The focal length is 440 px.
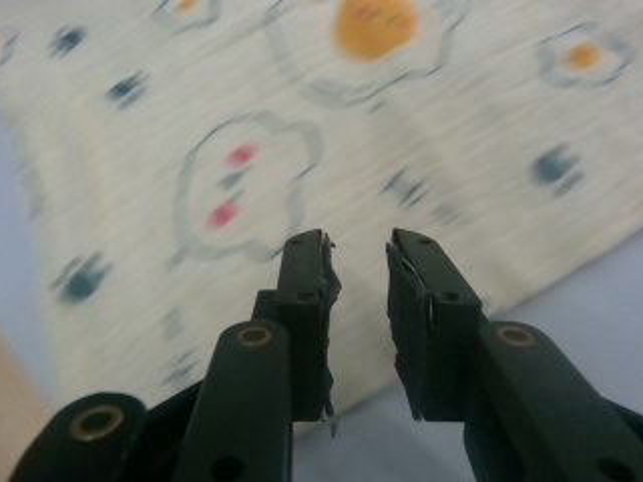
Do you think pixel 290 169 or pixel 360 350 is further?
pixel 290 169

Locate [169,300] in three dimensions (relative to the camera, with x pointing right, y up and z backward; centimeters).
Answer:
(-5.5, -2.1, -15.7)

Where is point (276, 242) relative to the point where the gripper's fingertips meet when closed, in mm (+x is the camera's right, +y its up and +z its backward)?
(-25, 6, -48)

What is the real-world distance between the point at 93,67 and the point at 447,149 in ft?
0.528

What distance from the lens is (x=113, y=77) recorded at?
0.194 meters

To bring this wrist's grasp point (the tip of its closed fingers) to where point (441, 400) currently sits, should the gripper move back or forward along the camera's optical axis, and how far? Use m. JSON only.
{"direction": "back", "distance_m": 0.034}

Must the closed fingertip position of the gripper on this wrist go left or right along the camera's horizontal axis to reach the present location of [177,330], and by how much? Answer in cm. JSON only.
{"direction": "left", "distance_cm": 5.9}

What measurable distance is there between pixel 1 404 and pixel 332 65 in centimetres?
17.7

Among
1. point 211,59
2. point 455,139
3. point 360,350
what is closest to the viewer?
point 360,350

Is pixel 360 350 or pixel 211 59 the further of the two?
pixel 211 59

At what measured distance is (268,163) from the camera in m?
0.172

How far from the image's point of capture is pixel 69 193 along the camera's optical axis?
17.4 centimetres

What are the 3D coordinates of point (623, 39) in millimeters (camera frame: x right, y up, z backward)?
(118, 79, -169)

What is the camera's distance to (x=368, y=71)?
180mm

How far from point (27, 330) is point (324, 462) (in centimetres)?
11.6

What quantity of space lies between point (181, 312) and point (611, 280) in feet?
0.473

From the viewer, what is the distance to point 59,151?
182 millimetres

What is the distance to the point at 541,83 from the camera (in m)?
0.168

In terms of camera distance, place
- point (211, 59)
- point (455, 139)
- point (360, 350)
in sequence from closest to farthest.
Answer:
point (360, 350)
point (455, 139)
point (211, 59)

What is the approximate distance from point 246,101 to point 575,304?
144mm

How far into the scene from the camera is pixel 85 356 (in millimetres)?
153

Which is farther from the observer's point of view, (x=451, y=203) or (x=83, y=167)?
(x=83, y=167)

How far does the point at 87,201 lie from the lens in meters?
0.172

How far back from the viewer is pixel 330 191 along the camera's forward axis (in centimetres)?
16.5

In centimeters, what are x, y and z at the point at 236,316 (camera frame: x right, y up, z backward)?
(-3.0, -2.6, -15.2)

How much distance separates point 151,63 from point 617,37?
194 mm

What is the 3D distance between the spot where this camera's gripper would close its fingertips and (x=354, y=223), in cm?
4.9
